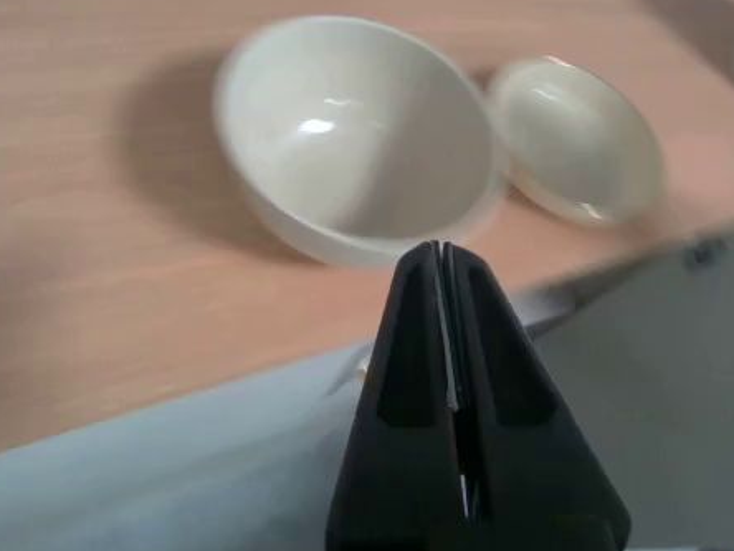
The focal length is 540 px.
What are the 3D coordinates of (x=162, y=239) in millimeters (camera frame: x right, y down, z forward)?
(-99, -18, 269)

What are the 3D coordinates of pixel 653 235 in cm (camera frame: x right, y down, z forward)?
(19.8, -2.8, 35.9)

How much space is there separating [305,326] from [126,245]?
0.093 m

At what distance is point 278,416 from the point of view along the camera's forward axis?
1.762 feet

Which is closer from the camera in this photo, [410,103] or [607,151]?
[410,103]

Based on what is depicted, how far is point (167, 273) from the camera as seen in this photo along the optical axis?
26.1 centimetres

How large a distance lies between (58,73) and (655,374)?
72.6cm

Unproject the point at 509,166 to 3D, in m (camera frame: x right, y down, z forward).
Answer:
(0.093, -0.070, 0.344)

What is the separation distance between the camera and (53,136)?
0.284m

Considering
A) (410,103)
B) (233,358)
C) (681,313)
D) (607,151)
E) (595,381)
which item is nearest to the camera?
(233,358)

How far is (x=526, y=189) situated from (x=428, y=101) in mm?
90

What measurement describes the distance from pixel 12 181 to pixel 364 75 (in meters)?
0.183

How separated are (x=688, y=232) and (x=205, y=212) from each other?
0.325 metres

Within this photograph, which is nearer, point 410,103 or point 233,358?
point 233,358

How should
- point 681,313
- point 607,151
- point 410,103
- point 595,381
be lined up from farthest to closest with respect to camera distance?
point 595,381, point 681,313, point 607,151, point 410,103

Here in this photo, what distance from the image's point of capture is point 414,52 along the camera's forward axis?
0.290 m

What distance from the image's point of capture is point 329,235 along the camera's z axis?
0.743ft

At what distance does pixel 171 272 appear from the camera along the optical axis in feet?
0.857

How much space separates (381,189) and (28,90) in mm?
193

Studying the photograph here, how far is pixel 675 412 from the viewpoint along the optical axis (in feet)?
2.279

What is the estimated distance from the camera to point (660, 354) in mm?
680

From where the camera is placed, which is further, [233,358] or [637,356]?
[637,356]

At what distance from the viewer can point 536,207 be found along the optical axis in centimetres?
34.3
